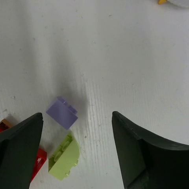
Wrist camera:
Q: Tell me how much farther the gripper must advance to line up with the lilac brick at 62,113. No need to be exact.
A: 14mm from the fingertips.
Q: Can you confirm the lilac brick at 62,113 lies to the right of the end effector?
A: no
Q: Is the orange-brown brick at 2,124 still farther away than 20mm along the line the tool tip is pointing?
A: no
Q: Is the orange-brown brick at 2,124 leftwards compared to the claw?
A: yes
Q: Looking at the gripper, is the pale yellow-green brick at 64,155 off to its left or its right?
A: Left!
